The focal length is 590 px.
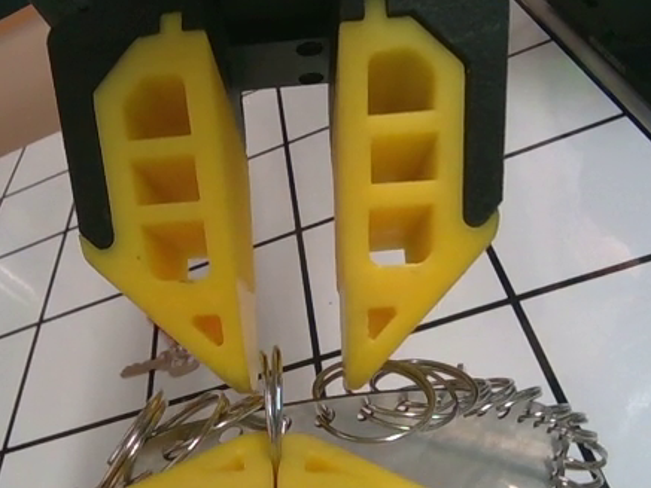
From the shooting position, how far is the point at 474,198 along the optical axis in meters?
0.099

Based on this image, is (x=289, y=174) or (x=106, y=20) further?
(x=289, y=174)

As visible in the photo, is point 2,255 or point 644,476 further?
point 2,255

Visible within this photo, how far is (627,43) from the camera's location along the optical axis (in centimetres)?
37.1

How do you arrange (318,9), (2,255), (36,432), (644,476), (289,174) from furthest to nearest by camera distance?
1. (2,255)
2. (289,174)
3. (36,432)
4. (644,476)
5. (318,9)

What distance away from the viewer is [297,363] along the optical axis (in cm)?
30.5

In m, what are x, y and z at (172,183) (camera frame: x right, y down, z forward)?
(-0.028, -0.011, 0.104)

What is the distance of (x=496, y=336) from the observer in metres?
0.279

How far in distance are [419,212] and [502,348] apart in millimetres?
191

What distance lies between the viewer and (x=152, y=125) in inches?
4.08

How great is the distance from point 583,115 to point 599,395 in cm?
18.1

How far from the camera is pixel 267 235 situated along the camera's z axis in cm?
38.3

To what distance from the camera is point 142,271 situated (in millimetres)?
98

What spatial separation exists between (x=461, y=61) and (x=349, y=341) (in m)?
0.049

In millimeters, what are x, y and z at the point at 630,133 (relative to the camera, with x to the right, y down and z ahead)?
(166, -60, 337)

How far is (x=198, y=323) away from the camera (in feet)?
0.331

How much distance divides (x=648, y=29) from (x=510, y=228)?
15.1cm

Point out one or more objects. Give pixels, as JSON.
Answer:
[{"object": "thin silvery keyring", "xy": [276, 387]}]
